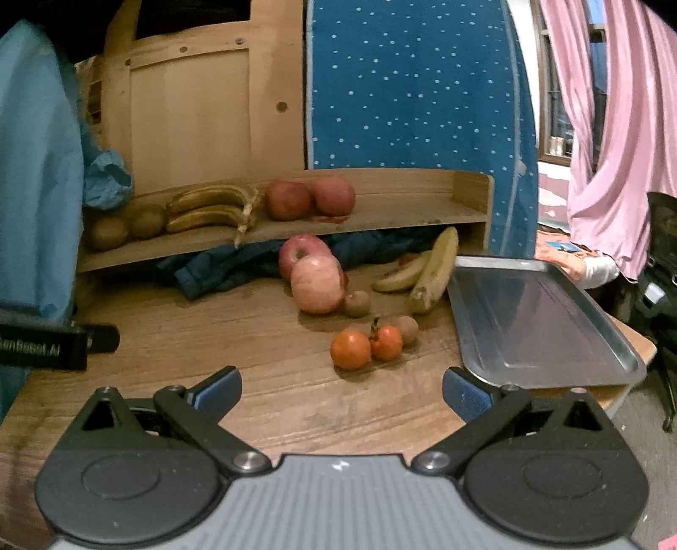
gripper aperture needed for the yellow banana at (x=426, y=292), in inches?
=> around 1.3 inches
Which sits in front relative to the camera, the blue dotted cloth at (x=412, y=84) or the metal tray?
=> the metal tray
